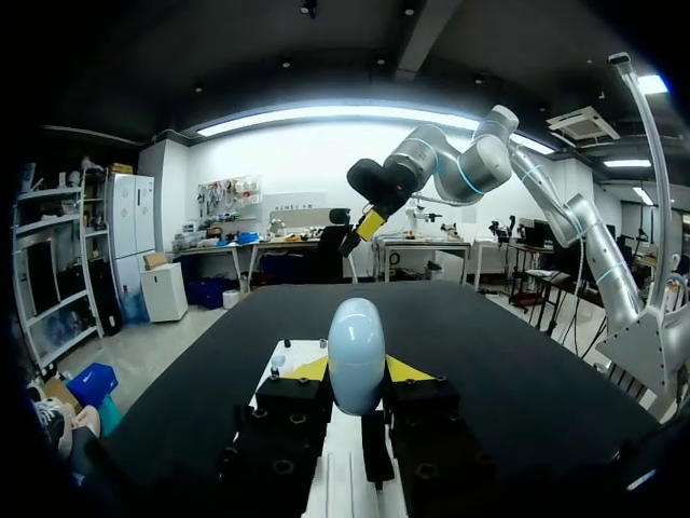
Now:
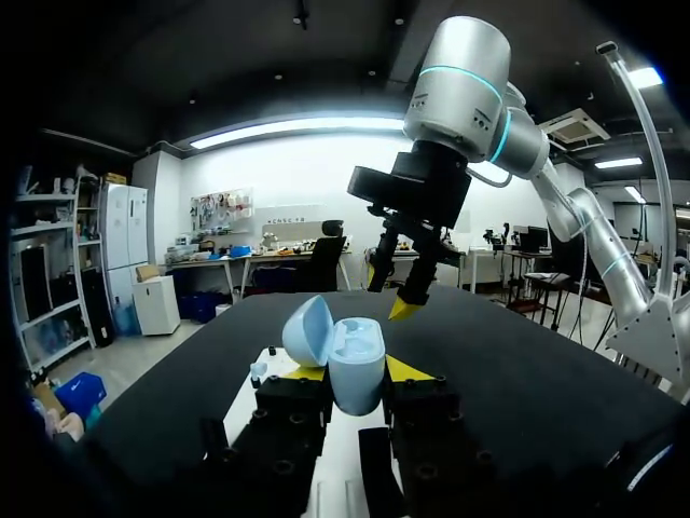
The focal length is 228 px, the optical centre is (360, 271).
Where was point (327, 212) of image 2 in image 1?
[334, 198]
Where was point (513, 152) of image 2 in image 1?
moved
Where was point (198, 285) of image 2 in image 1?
[206, 271]
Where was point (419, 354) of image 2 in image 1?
[417, 348]
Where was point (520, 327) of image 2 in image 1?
[515, 330]
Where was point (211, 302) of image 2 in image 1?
[219, 288]
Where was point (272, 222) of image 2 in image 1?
[279, 209]
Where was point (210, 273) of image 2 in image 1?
[218, 259]
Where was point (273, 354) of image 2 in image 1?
[287, 346]
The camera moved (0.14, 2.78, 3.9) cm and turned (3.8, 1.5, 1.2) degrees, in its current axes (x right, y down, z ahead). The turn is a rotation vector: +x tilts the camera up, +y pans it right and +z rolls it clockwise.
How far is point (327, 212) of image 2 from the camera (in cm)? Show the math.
In image 1: (334, 198)
Lens distortion: small
Corrected for the turn = (334, 198) rotated by (-3.8, -1.5, -1.2) degrees = (327, 215)
Disparity in y = 215 - 212 = 3 px, too small to triangulate
Depth: about 298.0 cm
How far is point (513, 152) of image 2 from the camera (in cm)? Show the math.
In image 1: it moved, so can't triangulate
Depth: about 19.4 cm
